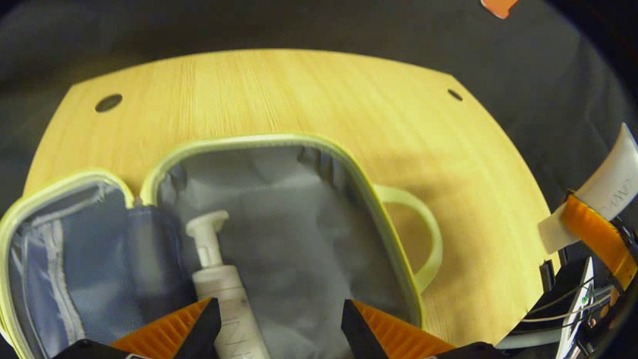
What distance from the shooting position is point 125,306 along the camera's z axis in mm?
142

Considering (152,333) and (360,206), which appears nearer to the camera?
(152,333)

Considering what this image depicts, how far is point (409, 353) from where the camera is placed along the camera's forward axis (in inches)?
2.97

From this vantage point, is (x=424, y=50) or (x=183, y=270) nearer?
(x=183, y=270)

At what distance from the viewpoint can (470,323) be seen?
26.3cm

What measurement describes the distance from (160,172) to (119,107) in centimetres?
25.5

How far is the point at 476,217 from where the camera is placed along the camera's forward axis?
15.11 inches

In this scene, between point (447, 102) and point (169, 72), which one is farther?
point (447, 102)

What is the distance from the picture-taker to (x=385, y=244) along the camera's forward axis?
0.763 feet

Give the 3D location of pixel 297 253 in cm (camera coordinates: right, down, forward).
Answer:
(-2.2, 9.1, 25.5)

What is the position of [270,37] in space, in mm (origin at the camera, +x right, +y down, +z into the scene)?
(-89, -359, 452)

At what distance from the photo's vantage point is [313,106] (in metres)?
0.412

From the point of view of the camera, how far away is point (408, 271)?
0.205 m

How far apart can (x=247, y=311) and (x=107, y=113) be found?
1.367 ft

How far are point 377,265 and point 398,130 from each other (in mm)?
300

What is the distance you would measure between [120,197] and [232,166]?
0.423ft

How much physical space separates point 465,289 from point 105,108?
688mm

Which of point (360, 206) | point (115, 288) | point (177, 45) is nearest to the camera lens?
point (115, 288)

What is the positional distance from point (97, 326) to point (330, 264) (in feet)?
0.870

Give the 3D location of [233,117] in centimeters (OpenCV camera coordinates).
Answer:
(-12.7, -11.2, 35.4)

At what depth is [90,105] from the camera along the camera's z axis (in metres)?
0.291

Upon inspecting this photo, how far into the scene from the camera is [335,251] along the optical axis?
26.6 centimetres

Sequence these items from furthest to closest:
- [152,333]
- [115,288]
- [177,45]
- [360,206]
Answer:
1. [177,45]
2. [360,206]
3. [115,288]
4. [152,333]
